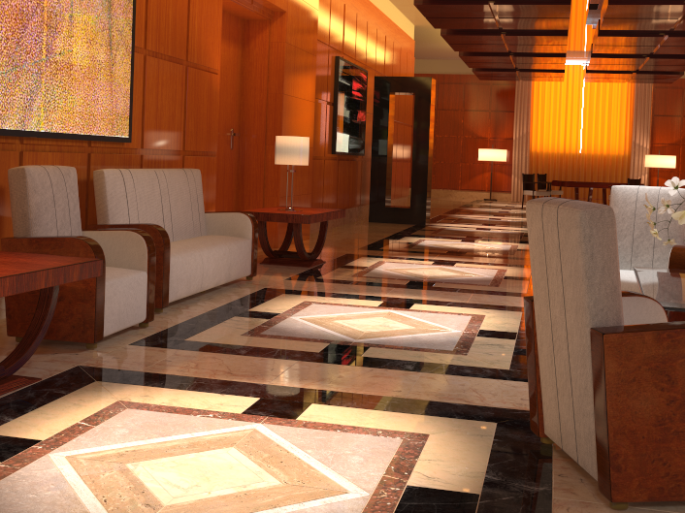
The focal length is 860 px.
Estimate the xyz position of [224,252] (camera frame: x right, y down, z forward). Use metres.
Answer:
(-0.91, -0.03, 6.69)

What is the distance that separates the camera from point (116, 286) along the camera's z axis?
4834 mm

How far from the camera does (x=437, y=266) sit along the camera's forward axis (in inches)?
351

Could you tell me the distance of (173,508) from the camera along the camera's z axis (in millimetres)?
2685

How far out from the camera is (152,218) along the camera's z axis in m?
6.39

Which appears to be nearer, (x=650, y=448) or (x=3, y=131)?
(x=650, y=448)

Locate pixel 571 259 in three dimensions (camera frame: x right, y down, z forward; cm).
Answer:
(75, 1, 282)

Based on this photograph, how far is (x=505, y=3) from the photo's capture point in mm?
11536

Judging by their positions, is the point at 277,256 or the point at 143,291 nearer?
the point at 143,291

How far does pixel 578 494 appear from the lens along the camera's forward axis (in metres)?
2.90

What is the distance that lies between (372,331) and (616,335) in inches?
113

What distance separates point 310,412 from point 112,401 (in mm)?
851

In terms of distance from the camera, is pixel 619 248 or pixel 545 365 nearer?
pixel 545 365

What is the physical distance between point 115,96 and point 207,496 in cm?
422

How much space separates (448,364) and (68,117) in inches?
120

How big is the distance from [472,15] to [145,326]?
879 centimetres

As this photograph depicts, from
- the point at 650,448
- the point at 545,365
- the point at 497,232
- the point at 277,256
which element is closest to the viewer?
the point at 650,448

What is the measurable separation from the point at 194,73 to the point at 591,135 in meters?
19.0

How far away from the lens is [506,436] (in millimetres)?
3466

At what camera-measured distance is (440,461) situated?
3.17 meters

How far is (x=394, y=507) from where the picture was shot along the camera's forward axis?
274 cm

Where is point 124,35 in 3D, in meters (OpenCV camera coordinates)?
(-1.63, -1.66, 6.37)

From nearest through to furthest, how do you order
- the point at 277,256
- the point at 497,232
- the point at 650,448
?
the point at 650,448, the point at 277,256, the point at 497,232
